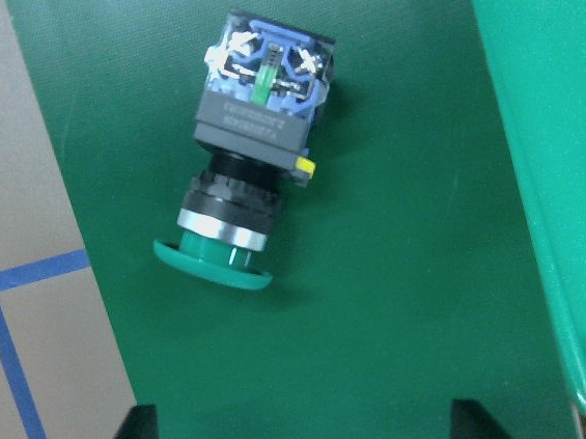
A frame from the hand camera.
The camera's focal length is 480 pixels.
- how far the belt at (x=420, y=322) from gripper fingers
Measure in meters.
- 0.053 meters
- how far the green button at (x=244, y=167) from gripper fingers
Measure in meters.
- 0.084 meters
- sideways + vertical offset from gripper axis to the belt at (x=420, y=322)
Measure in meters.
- right 0.043 meters / up 0.029 meters
